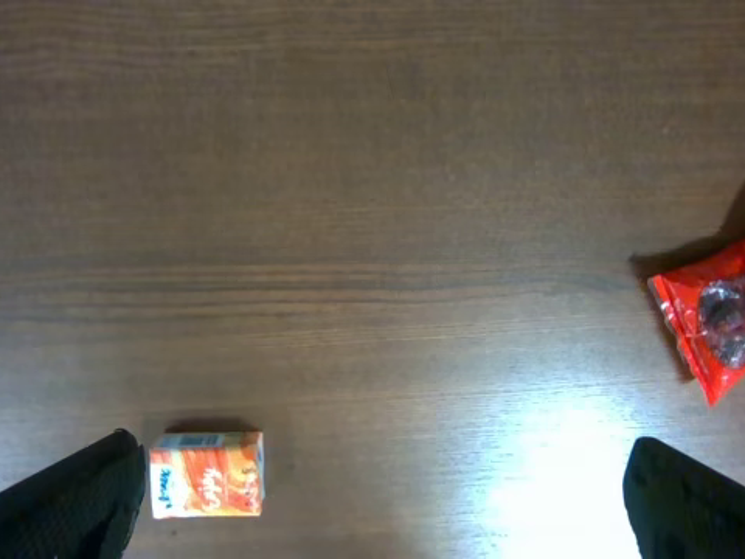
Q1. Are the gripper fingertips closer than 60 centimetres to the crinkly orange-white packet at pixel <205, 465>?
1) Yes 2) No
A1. 1

